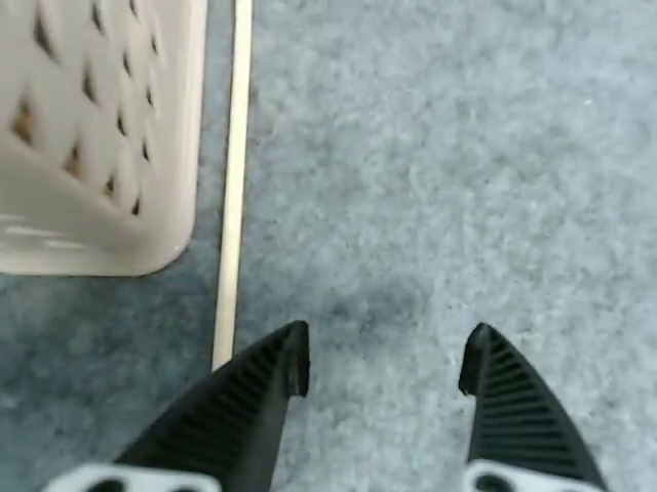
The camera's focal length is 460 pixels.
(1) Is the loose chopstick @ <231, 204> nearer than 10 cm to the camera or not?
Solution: no
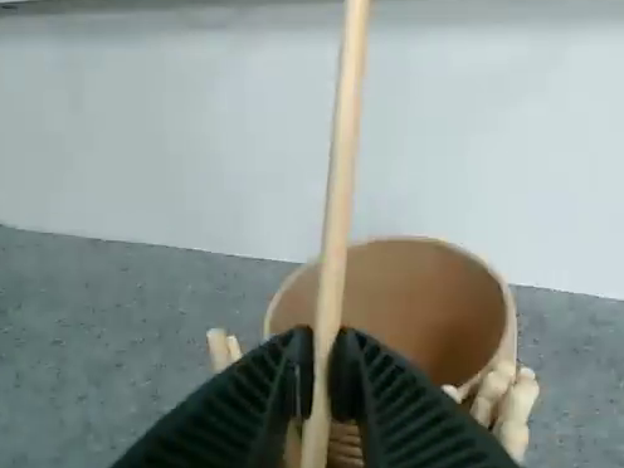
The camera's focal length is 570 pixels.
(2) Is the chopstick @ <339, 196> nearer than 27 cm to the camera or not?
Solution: yes
